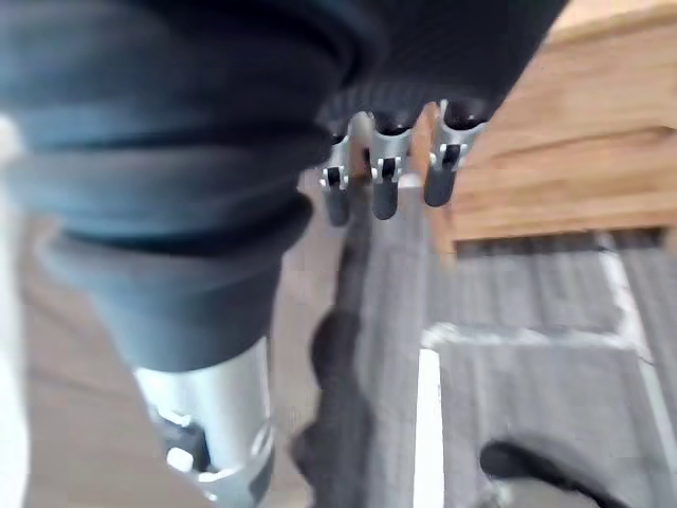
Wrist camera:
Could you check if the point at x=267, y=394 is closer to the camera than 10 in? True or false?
true

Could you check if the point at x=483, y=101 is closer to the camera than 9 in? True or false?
true

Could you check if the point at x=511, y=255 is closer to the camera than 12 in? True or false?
false

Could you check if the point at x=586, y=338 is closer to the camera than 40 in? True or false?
true

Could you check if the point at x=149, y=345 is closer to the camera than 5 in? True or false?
true

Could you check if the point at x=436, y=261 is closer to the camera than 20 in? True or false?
false

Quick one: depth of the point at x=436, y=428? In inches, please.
Its depth is about 24.2 in.

